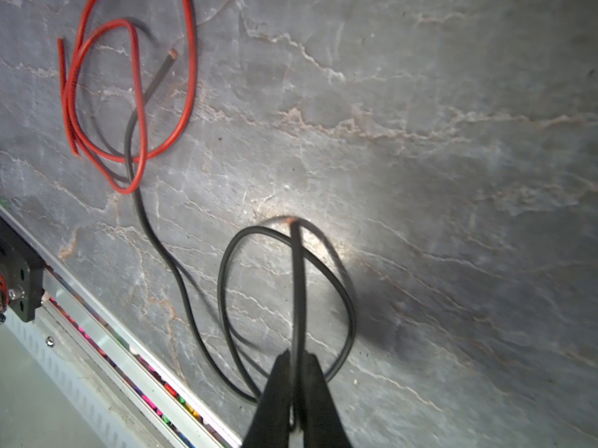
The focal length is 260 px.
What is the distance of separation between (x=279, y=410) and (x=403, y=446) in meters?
0.087

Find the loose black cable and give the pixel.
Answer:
[296, 285]

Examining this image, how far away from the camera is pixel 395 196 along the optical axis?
10.0cm

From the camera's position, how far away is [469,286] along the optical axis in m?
0.096

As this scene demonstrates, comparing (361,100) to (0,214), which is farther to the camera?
(0,214)

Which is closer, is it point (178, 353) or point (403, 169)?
point (403, 169)

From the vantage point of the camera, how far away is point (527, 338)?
9.2 centimetres

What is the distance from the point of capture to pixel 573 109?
0.076 m

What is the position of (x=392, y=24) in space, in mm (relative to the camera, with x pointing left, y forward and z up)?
(-32, 89, 64)

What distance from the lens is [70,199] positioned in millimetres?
189

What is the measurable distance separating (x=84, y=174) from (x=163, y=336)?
0.380ft

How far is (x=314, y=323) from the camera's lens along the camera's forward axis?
0.125 meters

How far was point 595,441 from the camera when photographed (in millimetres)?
91

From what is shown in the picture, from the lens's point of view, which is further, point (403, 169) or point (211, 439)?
point (211, 439)

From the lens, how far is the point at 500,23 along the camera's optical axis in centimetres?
7.8

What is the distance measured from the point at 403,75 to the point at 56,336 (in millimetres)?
329

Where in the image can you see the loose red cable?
[192,73]

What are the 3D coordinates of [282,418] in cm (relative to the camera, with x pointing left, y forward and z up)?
(0.4, 6.7, -4.5)

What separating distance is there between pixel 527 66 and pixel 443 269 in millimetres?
64
